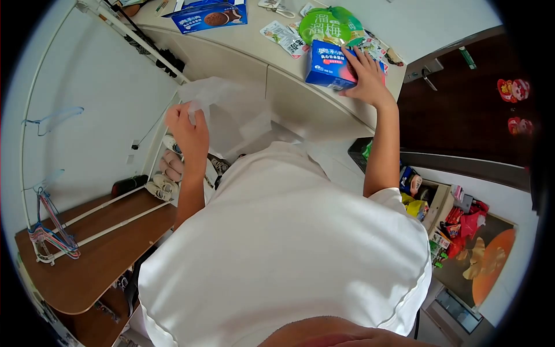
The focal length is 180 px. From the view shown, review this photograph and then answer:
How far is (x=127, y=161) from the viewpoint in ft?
3.62

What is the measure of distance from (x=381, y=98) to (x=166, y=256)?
50.6cm

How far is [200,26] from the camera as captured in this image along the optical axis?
38.0 centimetres

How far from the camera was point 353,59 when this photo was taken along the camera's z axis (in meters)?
0.34

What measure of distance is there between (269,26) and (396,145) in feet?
1.59

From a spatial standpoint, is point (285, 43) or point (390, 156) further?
point (285, 43)

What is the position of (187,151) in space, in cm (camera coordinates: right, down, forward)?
(-17.9, -3.9, 35.2)

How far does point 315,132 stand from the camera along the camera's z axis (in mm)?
1558

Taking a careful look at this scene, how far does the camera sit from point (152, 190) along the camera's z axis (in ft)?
4.28

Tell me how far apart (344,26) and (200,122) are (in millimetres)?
496

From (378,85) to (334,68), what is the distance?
117 mm

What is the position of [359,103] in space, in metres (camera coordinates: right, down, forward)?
(0.263, -0.200, 0.460)

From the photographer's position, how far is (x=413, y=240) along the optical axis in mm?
181

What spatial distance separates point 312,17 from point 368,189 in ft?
1.75

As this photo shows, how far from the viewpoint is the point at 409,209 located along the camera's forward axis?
3.634ft

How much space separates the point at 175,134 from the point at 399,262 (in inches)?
17.98

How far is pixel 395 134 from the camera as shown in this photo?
32.5 cm

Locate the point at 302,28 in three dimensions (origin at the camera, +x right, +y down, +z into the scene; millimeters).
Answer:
(95, -424, 404)

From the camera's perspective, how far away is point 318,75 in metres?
0.39
